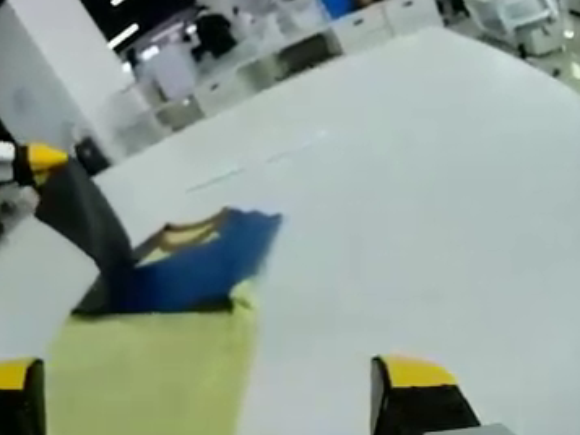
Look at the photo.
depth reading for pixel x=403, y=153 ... 451mm
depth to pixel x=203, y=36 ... 4161mm
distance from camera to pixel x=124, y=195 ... 911mm
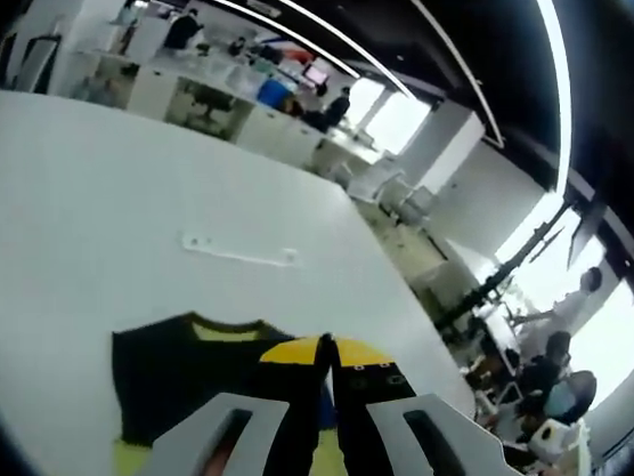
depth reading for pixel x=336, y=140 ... 2747mm
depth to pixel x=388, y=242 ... 3368mm
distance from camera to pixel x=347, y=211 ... 1025mm
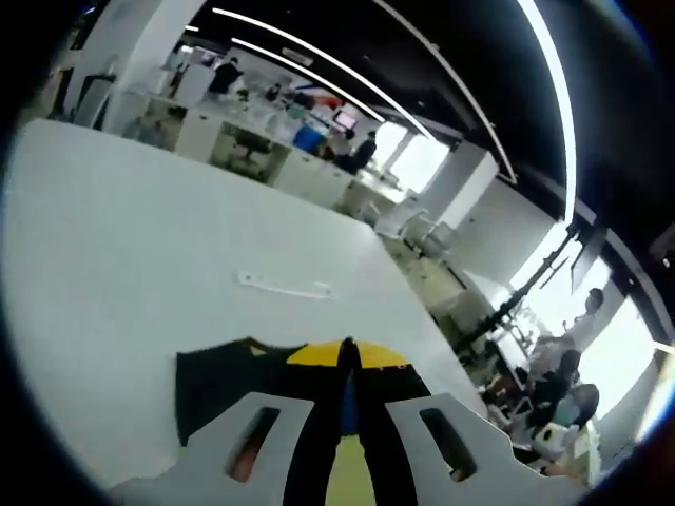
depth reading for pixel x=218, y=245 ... 501mm
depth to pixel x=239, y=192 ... 767mm
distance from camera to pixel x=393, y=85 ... 3972mm
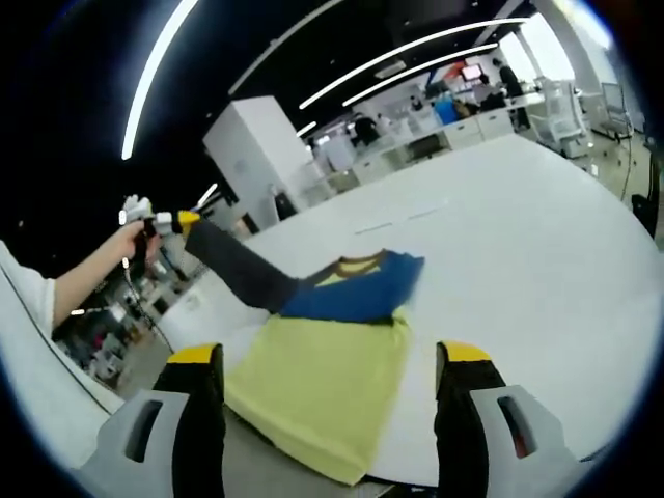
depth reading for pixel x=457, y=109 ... 1679mm
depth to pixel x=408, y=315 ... 304mm
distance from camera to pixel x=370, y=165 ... 2428mm
